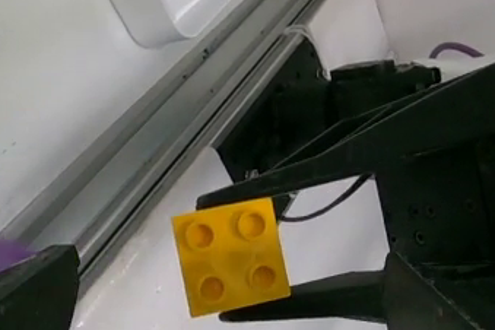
[request] In gripper-forward terms, how far away is the yellow brick at <231, 259> from the tips in cm?
[reply] 1.5
